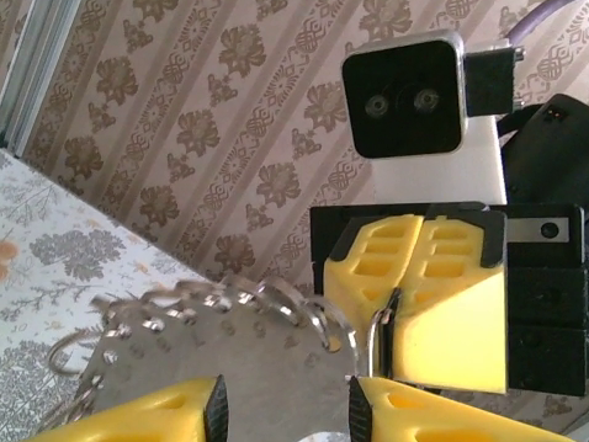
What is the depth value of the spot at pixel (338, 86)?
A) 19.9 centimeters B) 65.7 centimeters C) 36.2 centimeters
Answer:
B)
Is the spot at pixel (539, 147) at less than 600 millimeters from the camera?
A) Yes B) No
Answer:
A)
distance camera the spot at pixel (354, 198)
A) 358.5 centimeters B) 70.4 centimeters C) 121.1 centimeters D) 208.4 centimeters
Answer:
B)
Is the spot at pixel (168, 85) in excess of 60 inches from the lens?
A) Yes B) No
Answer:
B)
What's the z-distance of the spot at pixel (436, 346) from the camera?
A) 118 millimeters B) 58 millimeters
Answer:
A)
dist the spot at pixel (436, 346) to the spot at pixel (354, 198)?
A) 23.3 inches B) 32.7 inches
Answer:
A)
